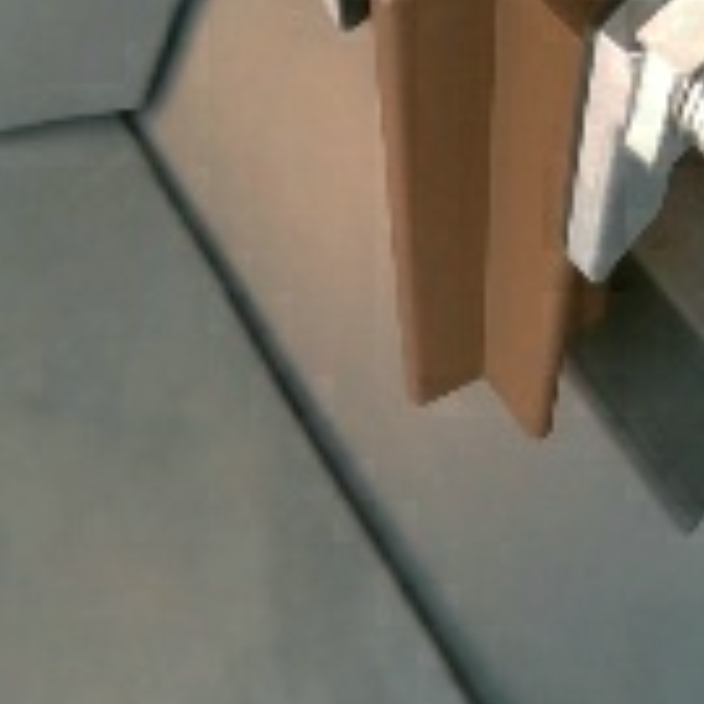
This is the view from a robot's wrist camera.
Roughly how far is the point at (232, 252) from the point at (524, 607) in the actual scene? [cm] 18.7 centimeters
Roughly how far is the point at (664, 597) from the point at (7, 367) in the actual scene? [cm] 30.1 centimeters
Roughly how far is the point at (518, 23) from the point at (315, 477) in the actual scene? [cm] 26.6 centimeters
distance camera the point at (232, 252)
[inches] 15.9 inches
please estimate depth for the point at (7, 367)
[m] 0.402 meters
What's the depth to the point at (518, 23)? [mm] 117 millimeters
